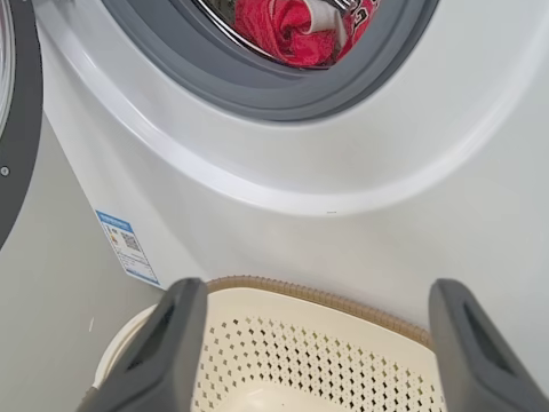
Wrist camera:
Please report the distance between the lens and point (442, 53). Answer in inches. 13.5 inches
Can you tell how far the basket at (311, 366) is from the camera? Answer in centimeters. 56.6 centimeters
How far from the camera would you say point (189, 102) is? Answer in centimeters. 51.3 centimeters
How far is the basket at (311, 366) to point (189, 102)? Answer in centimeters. 28.6 centimeters
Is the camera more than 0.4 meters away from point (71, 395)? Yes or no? yes
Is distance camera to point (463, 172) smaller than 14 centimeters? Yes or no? no
